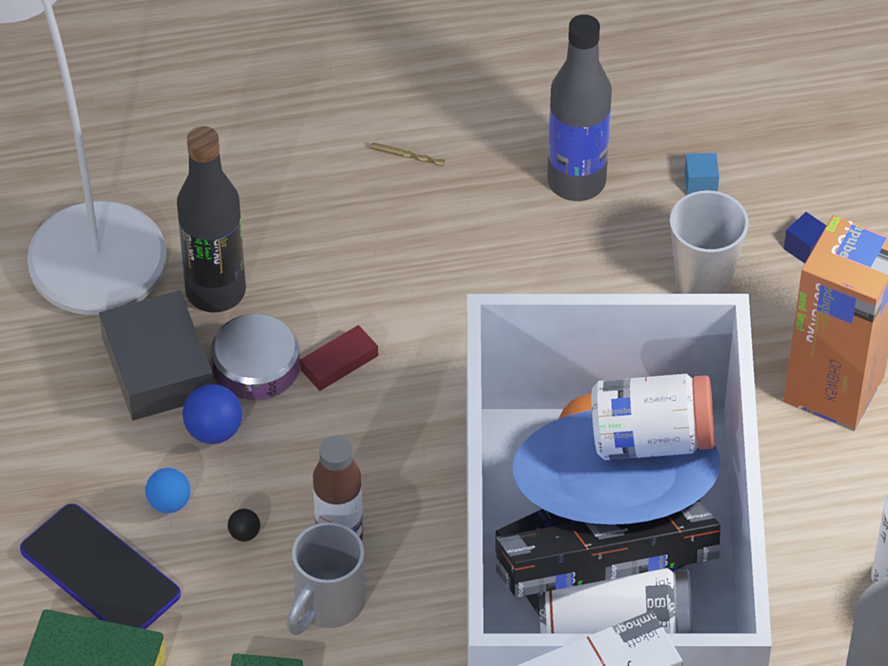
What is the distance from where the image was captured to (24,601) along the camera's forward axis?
10.536ft

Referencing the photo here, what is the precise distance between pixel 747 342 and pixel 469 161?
1.532 ft

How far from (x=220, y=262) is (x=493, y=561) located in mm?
401

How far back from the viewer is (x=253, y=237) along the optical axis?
346.7 centimetres

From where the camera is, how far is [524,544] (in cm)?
307.4

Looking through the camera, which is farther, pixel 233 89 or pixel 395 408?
pixel 233 89

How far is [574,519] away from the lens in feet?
10.143

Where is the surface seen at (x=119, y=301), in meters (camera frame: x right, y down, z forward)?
(-0.318, -0.031, 3.399)

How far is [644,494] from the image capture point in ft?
10.293

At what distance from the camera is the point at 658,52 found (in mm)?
3614

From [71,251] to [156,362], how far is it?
18.3 cm

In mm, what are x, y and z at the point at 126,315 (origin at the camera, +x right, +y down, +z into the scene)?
(-307, -17, 3355)

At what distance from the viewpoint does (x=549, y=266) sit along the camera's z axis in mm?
3446

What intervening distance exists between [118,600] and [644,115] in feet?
2.557

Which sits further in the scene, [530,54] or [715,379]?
[530,54]

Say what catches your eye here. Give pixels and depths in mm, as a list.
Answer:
- cube (701, 172): 3478 mm

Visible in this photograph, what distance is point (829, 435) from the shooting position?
3.324 metres

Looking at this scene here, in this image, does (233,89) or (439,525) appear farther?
(233,89)
